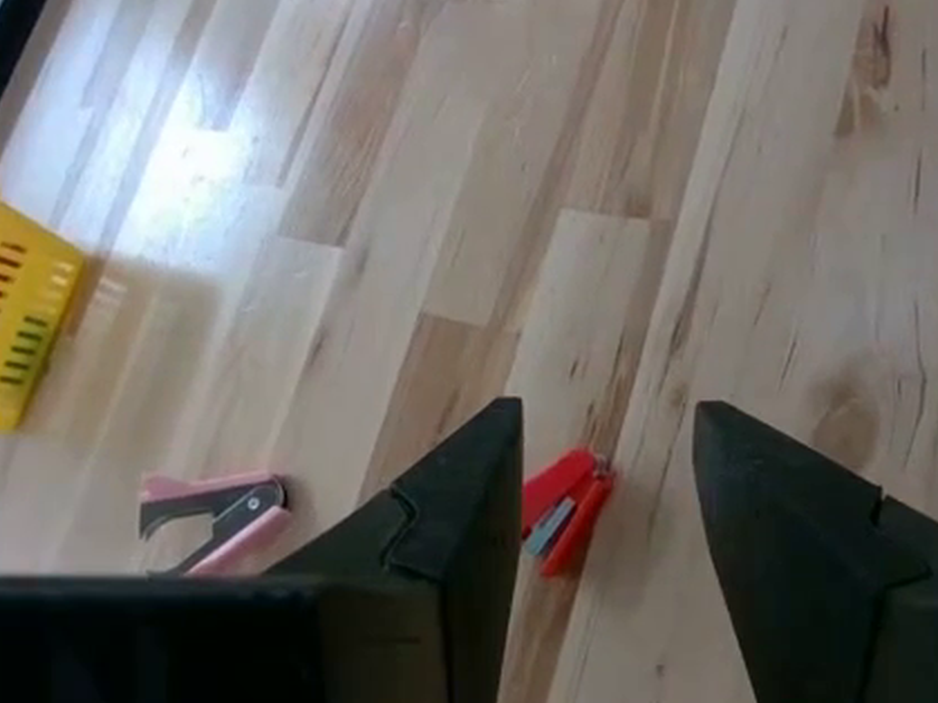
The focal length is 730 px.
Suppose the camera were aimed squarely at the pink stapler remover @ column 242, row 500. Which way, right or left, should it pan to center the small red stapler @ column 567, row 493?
Right

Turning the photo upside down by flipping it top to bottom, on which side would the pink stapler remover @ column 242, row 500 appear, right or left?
Left

